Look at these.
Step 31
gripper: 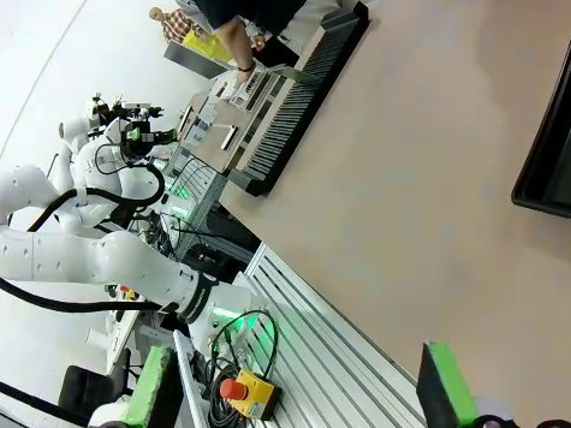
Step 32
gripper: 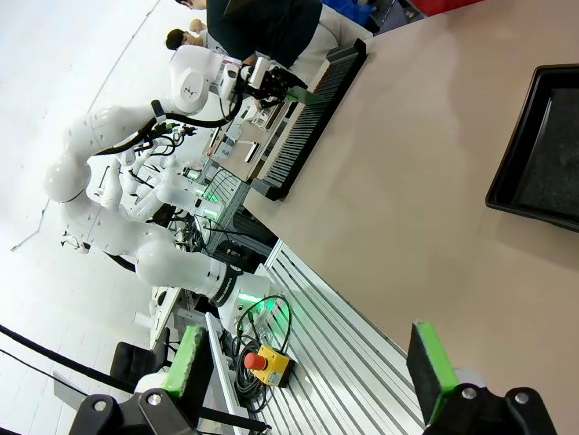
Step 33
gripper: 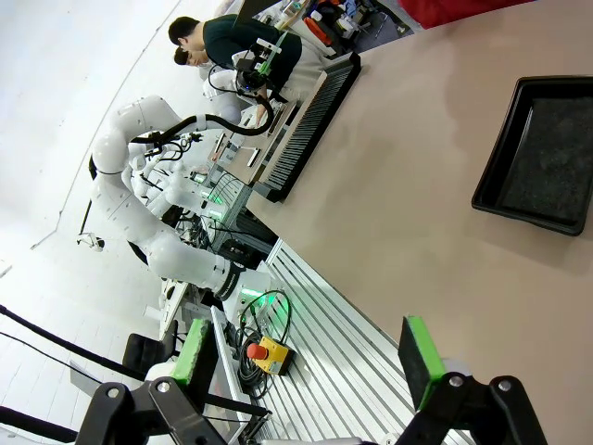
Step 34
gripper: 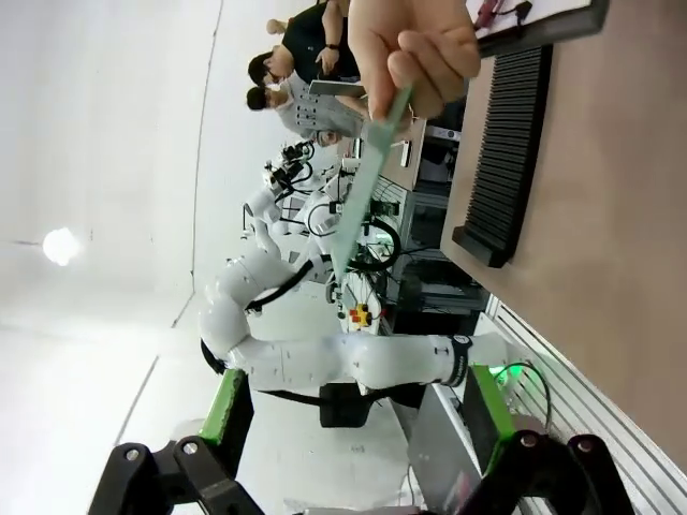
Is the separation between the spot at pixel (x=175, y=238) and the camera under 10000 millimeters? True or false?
true
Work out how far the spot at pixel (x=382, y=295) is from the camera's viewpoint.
approx. 2034 millimeters
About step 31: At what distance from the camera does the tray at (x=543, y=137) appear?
approx. 326 millimeters
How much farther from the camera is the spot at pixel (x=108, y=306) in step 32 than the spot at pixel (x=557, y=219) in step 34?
3652 millimeters
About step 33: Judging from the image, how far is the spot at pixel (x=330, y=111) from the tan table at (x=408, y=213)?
approx. 505 millimeters
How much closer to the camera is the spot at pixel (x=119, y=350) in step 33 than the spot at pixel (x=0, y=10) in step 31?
616 millimeters
